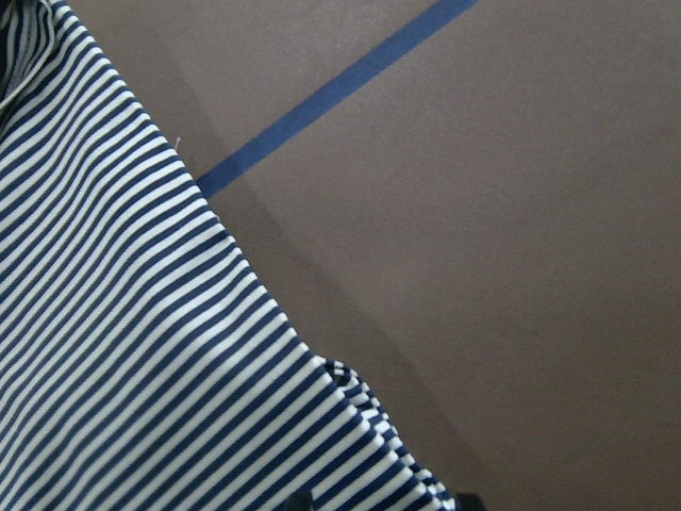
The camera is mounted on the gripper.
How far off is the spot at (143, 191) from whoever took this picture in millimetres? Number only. 186
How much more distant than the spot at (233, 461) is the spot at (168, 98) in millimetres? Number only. 51
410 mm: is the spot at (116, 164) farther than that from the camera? no
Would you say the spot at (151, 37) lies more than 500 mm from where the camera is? no
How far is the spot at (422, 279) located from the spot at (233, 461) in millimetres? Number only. 89
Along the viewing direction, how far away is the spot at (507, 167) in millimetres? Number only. 177
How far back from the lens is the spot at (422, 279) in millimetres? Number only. 177
